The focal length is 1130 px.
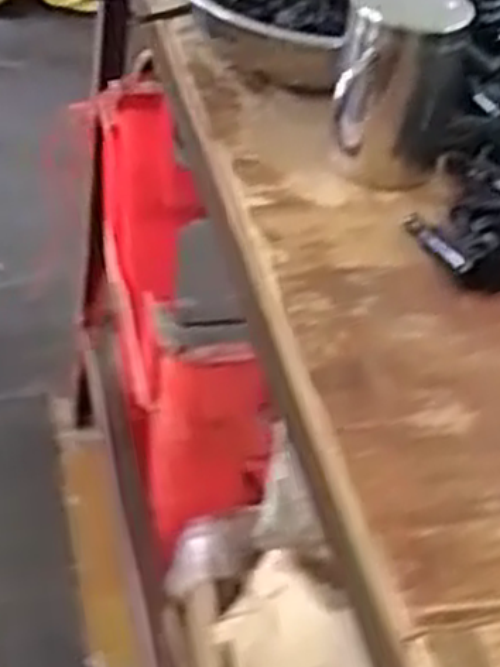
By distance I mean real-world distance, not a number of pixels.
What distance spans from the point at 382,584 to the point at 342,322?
162mm

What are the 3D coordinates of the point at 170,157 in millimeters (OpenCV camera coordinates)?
(-85, -187, 1200)

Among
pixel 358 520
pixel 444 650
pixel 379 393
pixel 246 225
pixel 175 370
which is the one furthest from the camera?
pixel 175 370

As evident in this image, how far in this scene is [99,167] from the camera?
1.18 m

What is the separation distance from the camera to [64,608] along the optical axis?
1410 mm

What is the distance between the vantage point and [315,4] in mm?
835

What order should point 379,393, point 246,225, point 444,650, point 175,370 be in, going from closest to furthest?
point 444,650
point 379,393
point 246,225
point 175,370

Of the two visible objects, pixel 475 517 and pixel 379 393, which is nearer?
pixel 475 517

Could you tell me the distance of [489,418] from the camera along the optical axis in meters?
0.58

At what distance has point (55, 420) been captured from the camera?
1.51 meters

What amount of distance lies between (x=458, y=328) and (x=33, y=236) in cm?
117.8

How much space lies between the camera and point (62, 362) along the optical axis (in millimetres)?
1487

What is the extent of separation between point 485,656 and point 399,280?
242mm

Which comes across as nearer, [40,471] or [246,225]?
[246,225]

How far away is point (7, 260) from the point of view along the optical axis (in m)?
1.69

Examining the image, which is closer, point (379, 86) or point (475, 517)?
point (475, 517)

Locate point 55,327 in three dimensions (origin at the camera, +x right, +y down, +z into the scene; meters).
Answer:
(-0.267, -0.012, 1.603)

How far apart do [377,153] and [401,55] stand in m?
0.08

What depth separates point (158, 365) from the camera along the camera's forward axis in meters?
0.97

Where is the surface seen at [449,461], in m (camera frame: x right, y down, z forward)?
(0.097, 0.061, 0.555)

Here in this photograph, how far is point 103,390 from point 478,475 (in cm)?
99.1

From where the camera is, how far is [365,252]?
674mm

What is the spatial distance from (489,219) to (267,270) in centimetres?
14.6
